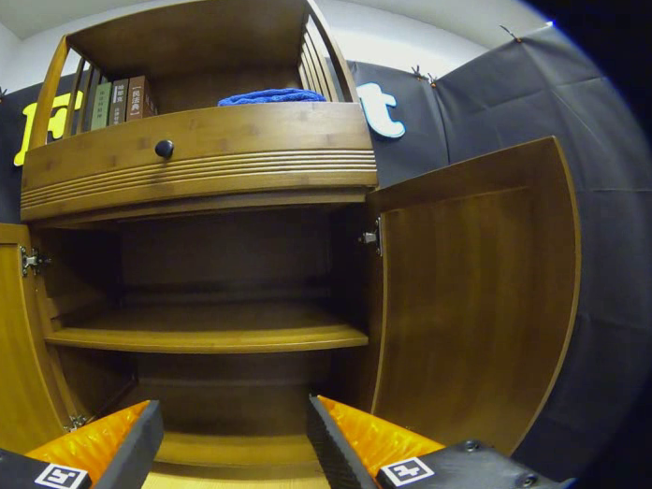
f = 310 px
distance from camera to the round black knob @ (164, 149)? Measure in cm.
32.8 centimetres
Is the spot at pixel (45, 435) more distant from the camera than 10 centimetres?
yes
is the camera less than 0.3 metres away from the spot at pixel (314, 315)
no
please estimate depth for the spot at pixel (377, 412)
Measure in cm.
38.7 centimetres
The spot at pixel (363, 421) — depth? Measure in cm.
11.1 centimetres
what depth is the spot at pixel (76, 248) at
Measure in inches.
17.7 inches
